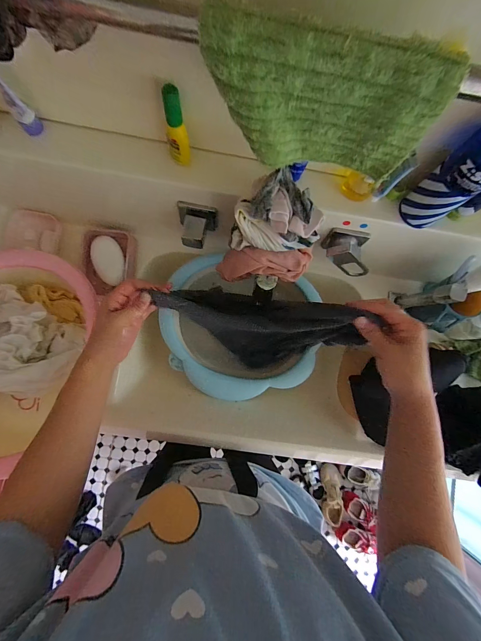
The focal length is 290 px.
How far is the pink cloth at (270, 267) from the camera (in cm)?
42.5
